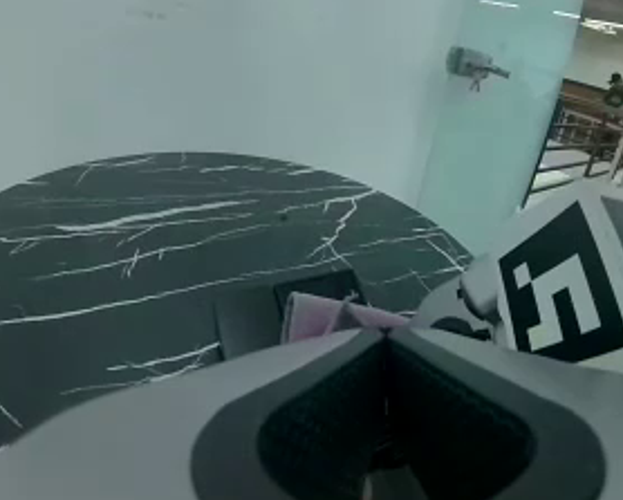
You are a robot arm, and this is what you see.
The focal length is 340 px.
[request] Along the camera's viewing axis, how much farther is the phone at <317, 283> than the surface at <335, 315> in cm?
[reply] 4.5
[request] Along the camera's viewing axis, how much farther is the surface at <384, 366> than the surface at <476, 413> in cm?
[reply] 3.5
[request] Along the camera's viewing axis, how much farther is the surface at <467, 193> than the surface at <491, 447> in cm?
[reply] 113.6
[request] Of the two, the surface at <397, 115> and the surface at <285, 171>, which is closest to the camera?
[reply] surface at <285, 171>
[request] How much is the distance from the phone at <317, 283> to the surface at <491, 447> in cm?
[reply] 22.0
